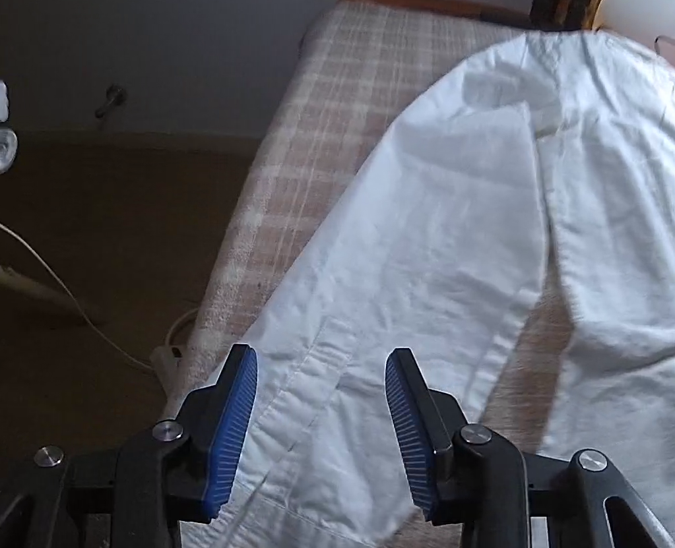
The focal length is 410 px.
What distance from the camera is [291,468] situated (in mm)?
164

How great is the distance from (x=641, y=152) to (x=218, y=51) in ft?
2.075

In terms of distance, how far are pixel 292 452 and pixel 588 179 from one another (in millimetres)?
259

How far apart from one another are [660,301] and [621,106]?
0.752 ft

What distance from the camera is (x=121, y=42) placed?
1.901 feet

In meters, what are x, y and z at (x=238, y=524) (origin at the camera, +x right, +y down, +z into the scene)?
(-0.042, 0.113, 0.152)

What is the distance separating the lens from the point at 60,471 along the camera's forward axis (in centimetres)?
6.1

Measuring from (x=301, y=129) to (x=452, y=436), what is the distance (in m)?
0.249

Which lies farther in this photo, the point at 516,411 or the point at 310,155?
the point at 310,155

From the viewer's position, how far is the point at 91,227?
70.6 centimetres

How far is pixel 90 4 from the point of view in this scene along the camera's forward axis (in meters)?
0.504

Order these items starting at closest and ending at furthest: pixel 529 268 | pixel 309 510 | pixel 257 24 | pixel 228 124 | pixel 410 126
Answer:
1. pixel 309 510
2. pixel 529 268
3. pixel 410 126
4. pixel 257 24
5. pixel 228 124

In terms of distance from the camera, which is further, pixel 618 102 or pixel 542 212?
pixel 618 102

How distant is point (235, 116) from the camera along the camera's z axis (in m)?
0.711

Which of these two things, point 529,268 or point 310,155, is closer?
point 529,268

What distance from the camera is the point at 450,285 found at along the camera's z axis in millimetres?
206

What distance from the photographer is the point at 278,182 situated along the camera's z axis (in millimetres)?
253

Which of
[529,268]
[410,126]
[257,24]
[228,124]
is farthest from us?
[228,124]

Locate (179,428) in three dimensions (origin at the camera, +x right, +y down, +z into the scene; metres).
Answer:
(-0.034, 0.035, 0.079)

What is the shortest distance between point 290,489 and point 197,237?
607 mm

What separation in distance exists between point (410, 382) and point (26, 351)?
2.530 feet

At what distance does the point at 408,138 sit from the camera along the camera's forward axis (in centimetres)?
24.8

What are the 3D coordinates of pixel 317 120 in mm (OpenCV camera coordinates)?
(-15, -114, 285)
